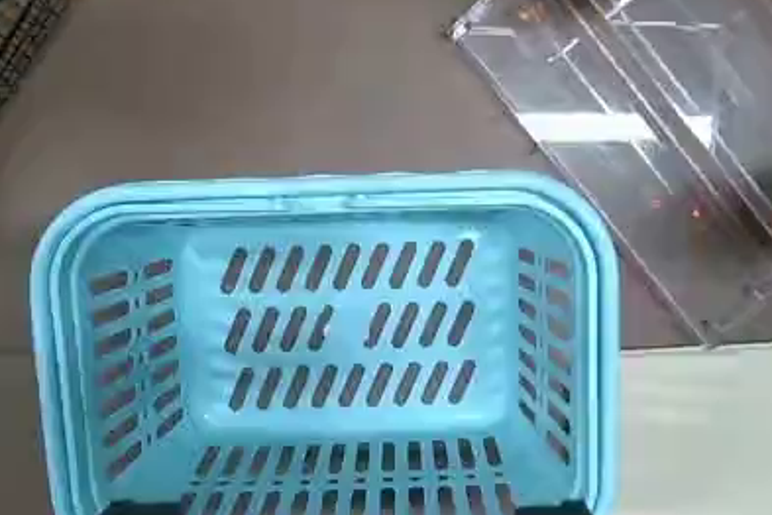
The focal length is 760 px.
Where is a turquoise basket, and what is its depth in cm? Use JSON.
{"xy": [350, 370], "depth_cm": 60.0}
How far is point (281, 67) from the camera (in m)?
0.571
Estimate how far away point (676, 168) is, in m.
0.580
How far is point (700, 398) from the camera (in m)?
0.604
